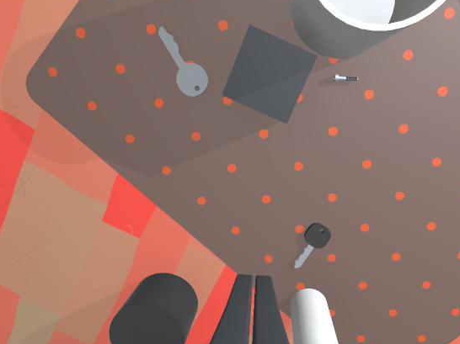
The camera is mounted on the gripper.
State the lateral offset of the key located at <186, 71> with respect to the gripper tips. Tell me briefly. Just about 2.2 inches to the left.
The gripper needs to line up with the key located at <313, 241>; what side-to-side move does that take? Tell me briefly. Maybe 1.8 inches to the right.
Where is the cylinder located at <154, 321> left-right relative to the gripper fingers, and how far? Tell me briefly. Probably 3.1 inches to the left.
What's the distance between the gripper's fingertips and the bolt? Tell me briefly. Close to 6.6 inches.
